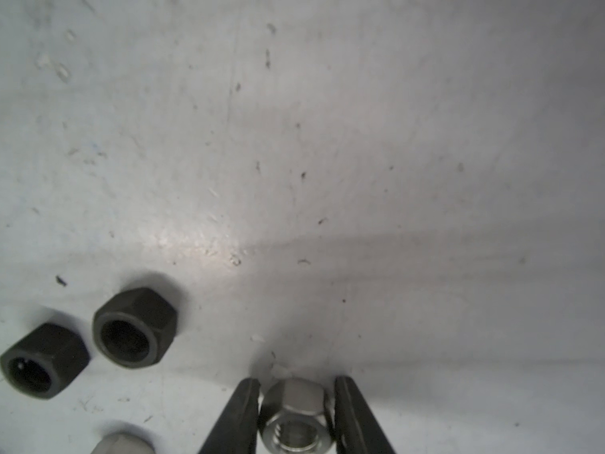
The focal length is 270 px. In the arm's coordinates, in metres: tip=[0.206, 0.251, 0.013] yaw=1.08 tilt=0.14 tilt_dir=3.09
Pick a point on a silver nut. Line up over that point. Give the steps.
Silver nut: pixel (296, 423)
Spot straight below the gripper: (298, 392)
Offset right in the picture ≈ 0.000 m
Offset up in the picture ≈ -0.004 m
Picture right, in the arm's axes = (cos(yaw), sin(yaw)) = (cos(1.08), sin(1.08)) = (0.471, 0.882)
Picture up, in the arm's axes = (-sin(yaw), cos(yaw)) = (-0.882, 0.471)
Move = offset right × picture right + offset up × picture up = 0.000 × (0.471, 0.882) + (-0.004) × (-0.882, 0.471) = (0.004, -0.002) m
Goal = tip + move = (0.206, 0.251) + (0.004, -0.002) = (0.210, 0.249) m
Distance to move = √(0.004² + (-0.002)²) = 0.004 m
Already lined up (within 0.02 m)? 0.004 < 0.02, so yes
